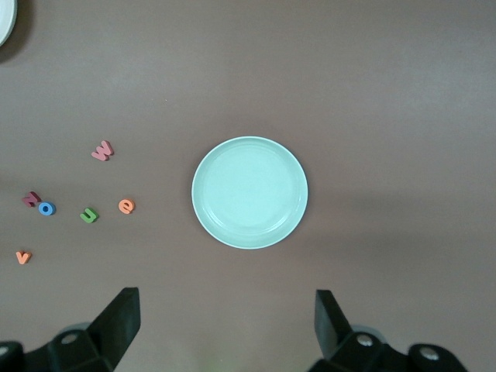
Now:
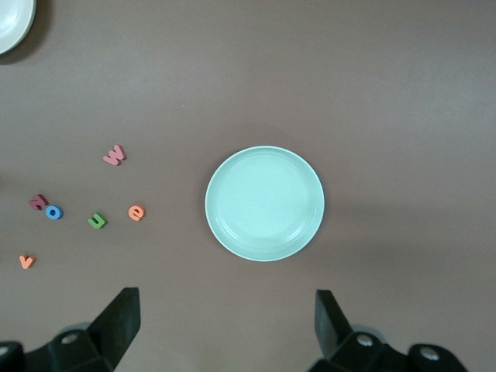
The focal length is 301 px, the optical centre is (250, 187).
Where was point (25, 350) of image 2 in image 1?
on the gripper
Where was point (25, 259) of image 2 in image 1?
[22, 254]
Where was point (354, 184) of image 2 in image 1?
[337, 170]
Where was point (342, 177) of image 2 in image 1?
[325, 165]
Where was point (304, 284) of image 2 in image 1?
[292, 270]
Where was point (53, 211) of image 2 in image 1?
[45, 208]
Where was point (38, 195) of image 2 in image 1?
[30, 193]
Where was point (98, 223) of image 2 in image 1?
[90, 218]
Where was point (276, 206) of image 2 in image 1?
[261, 195]
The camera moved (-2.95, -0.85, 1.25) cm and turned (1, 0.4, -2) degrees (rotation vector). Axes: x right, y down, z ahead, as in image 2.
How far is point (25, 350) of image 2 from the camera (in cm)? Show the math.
Same point in image 1: it moves with the camera, so can't triangulate
Depth by eye ≈ 59.4 cm
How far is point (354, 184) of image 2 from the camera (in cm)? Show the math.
Same point in image 1: (337, 170)
Lens distortion: small
Corrected for the turn = (337, 170) rotated by (-1, -0.4, 2) degrees = (335, 178)
Parallax in x = 335 − 354 = -19 px
Pixels from centre = 335 − 250 = 85 px
Depth = (focal length × move right − pixels from centre × move ahead) ÷ parallax = (301 × (-2.95) − 85 × 1.25) ÷ (-19) = (-887.95 − 106.25) ÷ (-19) = -994.2 ÷ (-19) = 52.3 cm
